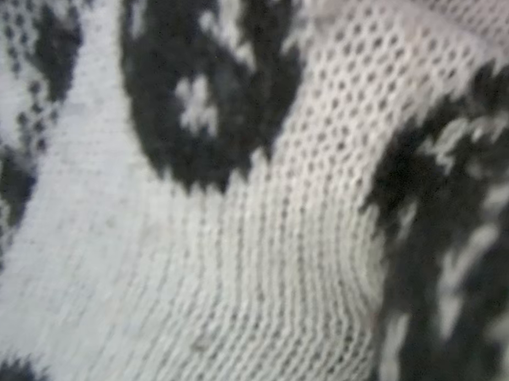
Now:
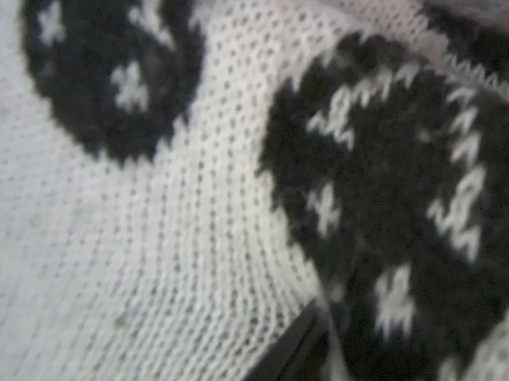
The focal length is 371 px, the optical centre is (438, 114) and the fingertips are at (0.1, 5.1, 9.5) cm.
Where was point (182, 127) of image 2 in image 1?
[262, 161]
